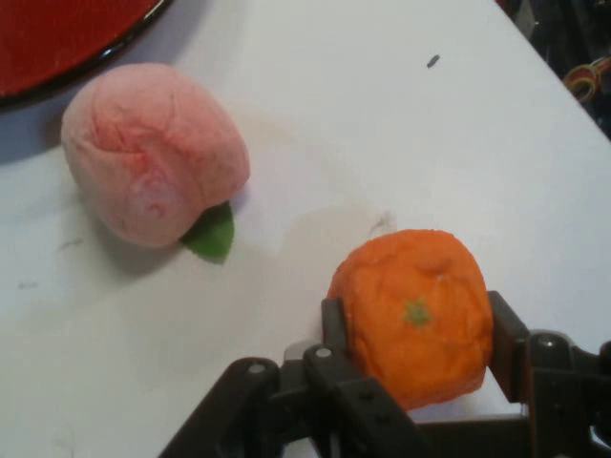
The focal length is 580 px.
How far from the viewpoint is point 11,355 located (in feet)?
0.807

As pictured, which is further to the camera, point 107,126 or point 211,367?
point 211,367

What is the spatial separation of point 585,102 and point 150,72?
0.511m

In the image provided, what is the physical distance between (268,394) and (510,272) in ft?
0.511

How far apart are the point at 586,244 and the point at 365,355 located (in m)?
0.143

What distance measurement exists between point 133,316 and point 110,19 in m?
0.154

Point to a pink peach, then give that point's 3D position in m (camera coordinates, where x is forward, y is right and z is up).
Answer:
[149, 151], at (0.209, -0.056, 0.028)

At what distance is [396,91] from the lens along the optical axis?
281mm

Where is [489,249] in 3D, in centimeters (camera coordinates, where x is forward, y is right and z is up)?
(25.3, 8.0, -0.9)

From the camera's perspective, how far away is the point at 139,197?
0.214m

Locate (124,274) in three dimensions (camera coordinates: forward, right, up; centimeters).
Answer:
(25.6, -8.0, -2.0)

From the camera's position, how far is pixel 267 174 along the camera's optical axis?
0.269 m

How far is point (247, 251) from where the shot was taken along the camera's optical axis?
10.12 inches

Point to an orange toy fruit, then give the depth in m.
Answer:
[414, 314], 0.161 m

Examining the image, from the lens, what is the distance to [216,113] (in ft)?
0.732

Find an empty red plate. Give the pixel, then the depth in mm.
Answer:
(57, 37), 295 mm

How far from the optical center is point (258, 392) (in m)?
0.123

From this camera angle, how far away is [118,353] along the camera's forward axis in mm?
245

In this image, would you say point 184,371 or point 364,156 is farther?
point 364,156

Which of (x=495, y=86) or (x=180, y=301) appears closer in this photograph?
(x=180, y=301)
